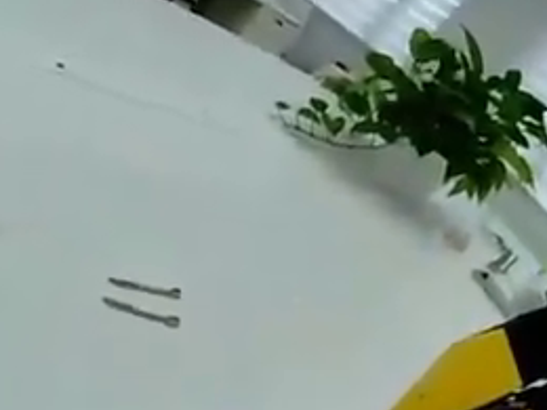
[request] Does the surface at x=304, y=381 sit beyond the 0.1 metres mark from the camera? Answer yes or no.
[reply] Yes.
